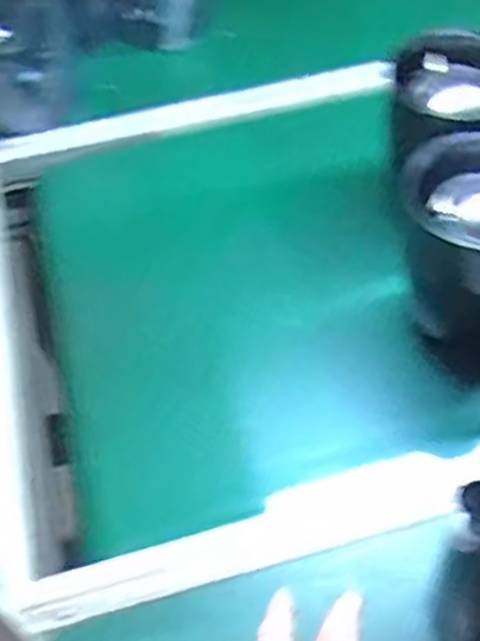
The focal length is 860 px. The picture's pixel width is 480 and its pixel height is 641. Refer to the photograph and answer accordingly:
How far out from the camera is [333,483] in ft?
2.38

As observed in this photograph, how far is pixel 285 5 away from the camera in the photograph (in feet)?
4.52

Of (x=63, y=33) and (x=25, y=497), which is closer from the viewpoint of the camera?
(x=25, y=497)

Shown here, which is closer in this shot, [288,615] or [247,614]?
[288,615]

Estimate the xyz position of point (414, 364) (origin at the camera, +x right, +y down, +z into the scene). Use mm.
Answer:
(157, 40, 771)

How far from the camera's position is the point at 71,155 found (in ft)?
3.24

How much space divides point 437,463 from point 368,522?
7.9cm

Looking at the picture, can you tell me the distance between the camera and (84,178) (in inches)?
38.94

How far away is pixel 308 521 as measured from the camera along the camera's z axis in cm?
70.6

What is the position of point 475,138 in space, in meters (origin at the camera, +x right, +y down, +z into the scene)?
(0.193, -0.149, 0.687)

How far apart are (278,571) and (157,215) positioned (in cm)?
48.1

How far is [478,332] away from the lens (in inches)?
29.83

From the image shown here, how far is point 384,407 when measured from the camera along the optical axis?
0.77 metres

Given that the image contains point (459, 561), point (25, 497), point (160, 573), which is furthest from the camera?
point (25, 497)

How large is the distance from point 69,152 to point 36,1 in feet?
0.54

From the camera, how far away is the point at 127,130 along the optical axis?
103.8 cm

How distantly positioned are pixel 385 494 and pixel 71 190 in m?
0.50

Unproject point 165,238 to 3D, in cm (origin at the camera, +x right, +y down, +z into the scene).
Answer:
(-8.6, -9.6, 100.7)

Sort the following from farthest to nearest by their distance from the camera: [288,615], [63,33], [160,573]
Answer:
[63,33] > [160,573] > [288,615]

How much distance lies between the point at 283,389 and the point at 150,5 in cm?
50.9

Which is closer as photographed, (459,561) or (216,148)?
(459,561)

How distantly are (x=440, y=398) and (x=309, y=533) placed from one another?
0.559 ft

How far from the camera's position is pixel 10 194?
96.7 cm
